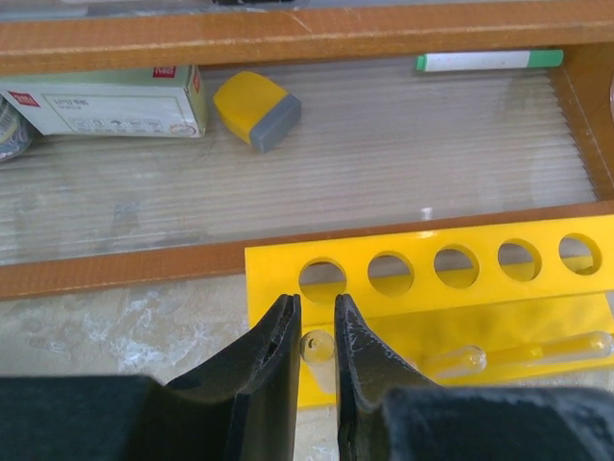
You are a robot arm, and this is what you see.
Please give distance of the surface at (66,427) from the surface at (68,254). Measure in inches. A rough figure will do. Don't use digits.
eleven inches
The surface at (407,132) is how far from the camera in inches? A rough figure will do. Don't use digits.
thirteen inches
The surface at (195,185): how much farther than the surface at (165,367) in inches? A rough figure will do. Don't use digits.
two inches
how far away is the surface at (321,88) from the camera in this shot
Measure in inches. A rough figure will do. Don't use digits.
thirteen inches
In this image, is the surface at (251,385) over 1 inch away from the camera? Return a boolean.
true
